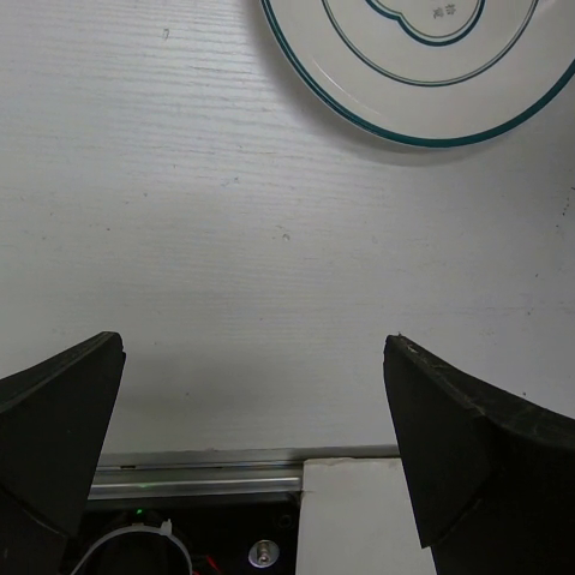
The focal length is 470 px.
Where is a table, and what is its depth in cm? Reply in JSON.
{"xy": [253, 241], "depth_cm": 26.9}
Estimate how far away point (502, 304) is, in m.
0.30
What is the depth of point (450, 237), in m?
0.29
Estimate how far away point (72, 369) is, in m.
0.11
